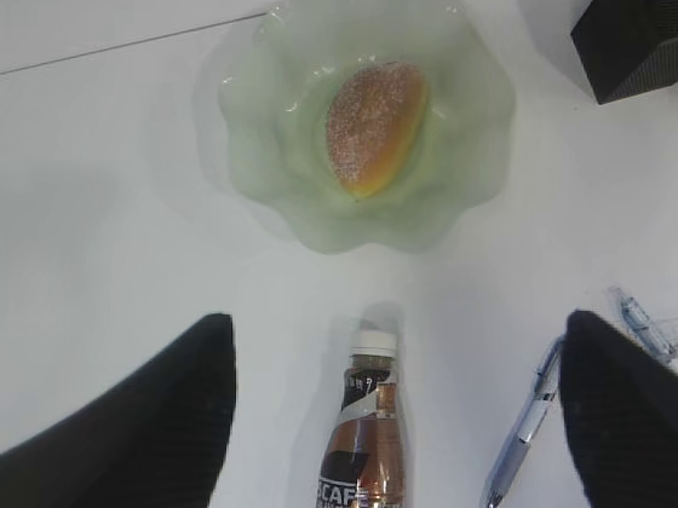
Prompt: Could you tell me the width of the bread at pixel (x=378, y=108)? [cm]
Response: 6.7 centimetres

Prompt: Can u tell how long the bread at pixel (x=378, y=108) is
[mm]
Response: 104 millimetres

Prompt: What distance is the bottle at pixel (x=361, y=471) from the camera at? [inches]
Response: 14.9 inches

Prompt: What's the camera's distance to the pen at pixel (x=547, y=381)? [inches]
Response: 17.5 inches

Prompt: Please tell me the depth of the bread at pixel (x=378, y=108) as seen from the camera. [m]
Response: 0.424 metres

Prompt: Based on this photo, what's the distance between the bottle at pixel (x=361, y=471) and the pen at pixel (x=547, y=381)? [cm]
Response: 15.5 centimetres

